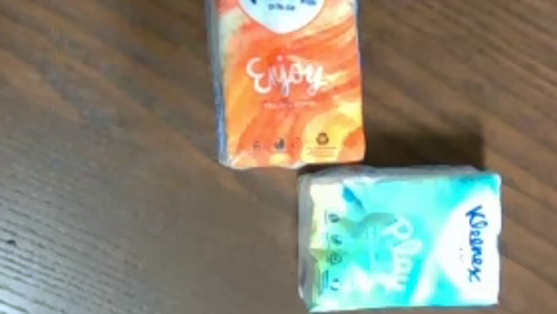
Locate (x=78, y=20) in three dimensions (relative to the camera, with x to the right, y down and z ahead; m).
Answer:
(-0.078, -0.053, 0.243)

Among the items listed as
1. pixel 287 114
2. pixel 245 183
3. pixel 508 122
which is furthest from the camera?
pixel 508 122

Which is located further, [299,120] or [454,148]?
[454,148]

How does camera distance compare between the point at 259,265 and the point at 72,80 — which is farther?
the point at 259,265

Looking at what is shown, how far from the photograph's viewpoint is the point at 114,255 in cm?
25.4

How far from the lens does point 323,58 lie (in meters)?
0.239

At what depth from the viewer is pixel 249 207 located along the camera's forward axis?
26.5 centimetres

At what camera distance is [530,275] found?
29.6cm

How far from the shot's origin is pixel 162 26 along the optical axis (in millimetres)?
251

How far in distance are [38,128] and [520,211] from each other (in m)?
0.204

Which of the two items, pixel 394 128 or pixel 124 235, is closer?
pixel 124 235

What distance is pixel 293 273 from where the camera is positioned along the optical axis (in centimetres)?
27.2

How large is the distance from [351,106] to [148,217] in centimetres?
9.0

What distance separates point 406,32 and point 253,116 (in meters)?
0.082

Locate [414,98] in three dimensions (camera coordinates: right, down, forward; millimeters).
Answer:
(55, -24, 277)

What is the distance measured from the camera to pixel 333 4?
0.239 m

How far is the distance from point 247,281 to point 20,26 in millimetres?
136

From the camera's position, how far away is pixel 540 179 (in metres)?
0.293

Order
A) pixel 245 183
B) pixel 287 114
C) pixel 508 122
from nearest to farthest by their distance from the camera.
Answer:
pixel 287 114 < pixel 245 183 < pixel 508 122

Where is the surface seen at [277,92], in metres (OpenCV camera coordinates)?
(-0.001, -0.023, 0.234)

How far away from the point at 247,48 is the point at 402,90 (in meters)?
0.077

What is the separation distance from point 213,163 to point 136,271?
54 mm

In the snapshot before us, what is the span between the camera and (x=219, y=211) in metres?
0.262
